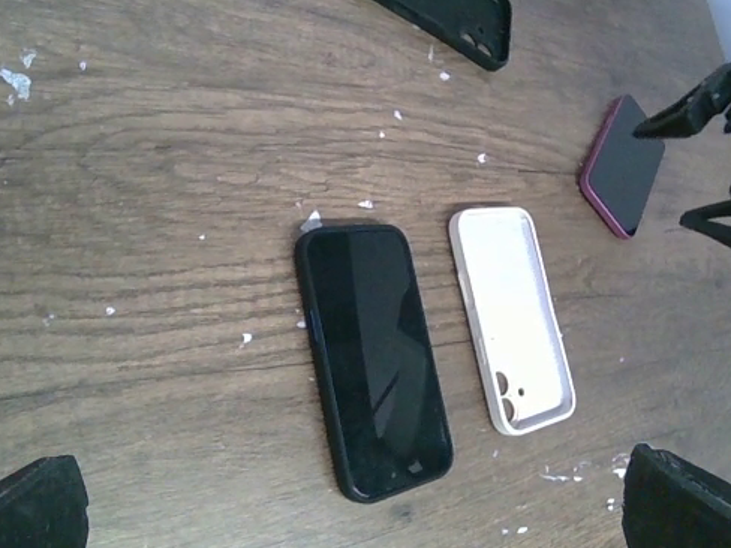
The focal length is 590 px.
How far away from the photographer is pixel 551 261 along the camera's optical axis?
45.3 centimetres

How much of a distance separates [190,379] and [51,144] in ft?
0.425

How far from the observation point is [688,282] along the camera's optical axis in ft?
1.818

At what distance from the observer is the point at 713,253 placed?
594mm

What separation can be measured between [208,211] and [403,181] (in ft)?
0.450

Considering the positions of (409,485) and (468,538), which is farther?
(468,538)

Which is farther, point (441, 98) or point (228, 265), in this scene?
point (441, 98)

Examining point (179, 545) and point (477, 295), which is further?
point (477, 295)

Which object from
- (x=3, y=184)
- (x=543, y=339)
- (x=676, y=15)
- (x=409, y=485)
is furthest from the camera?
(x=676, y=15)

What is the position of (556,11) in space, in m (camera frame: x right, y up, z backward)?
(0.175, 0.241, -0.540)

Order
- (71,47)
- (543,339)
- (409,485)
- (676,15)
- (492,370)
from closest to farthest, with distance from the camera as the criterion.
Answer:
(71,47) < (409,485) < (492,370) < (543,339) < (676,15)

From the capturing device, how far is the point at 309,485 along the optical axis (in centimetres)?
30.3

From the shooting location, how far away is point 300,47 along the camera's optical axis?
36.7 centimetres

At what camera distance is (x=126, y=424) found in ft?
0.859

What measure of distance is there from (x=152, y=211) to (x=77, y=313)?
0.062m

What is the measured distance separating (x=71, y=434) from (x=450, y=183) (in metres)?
0.281

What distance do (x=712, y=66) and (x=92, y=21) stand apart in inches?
27.11

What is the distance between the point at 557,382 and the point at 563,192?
0.518ft

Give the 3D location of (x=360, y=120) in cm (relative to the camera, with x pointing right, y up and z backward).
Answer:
(-0.4, 9.9, -38.0)

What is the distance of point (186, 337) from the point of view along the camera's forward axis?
0.286m

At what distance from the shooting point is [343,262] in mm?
334

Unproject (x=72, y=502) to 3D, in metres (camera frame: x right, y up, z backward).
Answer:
(-0.046, -0.036, -0.090)

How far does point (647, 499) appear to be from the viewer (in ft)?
0.288
